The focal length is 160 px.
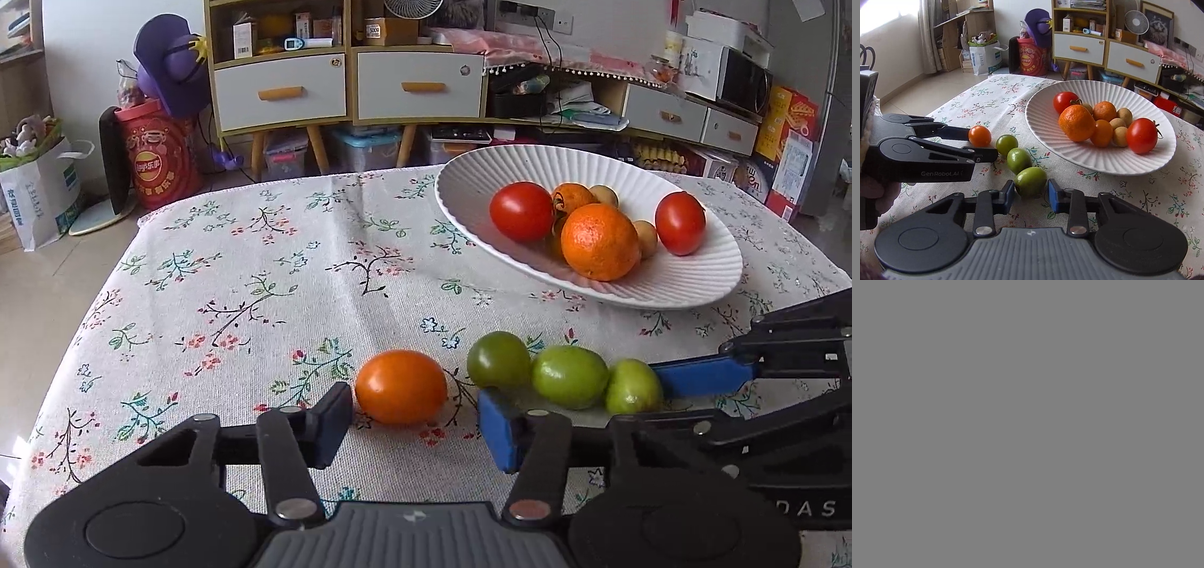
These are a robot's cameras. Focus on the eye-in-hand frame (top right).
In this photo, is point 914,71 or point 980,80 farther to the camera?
point 914,71

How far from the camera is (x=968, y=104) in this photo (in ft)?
1.03

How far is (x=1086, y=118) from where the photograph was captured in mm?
159

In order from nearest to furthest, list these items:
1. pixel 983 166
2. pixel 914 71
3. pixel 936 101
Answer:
pixel 983 166 → pixel 936 101 → pixel 914 71

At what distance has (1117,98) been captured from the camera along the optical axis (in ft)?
0.79

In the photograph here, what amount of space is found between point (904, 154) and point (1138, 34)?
4.143 ft

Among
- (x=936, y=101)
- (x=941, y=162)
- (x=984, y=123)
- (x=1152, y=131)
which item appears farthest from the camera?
(x=936, y=101)

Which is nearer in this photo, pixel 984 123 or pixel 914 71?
pixel 984 123

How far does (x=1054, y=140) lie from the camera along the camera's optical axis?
0.545ft

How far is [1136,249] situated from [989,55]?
5.300ft

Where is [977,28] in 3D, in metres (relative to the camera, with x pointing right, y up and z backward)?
(-0.556, 1.239, -1.274)

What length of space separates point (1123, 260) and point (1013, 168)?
14.3cm

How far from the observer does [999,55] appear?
4.633 ft

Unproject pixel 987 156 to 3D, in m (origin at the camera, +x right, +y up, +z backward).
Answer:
(-0.049, -0.011, -0.179)

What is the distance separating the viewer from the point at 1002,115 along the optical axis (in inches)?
10.59

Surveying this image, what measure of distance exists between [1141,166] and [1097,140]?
0.207ft

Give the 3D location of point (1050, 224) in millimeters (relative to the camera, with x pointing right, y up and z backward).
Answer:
(19, -72, -135)

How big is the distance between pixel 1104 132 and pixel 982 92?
0.29m

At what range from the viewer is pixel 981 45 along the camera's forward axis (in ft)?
3.96

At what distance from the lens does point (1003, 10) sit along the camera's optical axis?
1.17 m

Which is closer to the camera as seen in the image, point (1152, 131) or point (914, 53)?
point (1152, 131)

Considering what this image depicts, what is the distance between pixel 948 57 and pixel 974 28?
64.0cm

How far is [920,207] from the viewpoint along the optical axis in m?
0.15
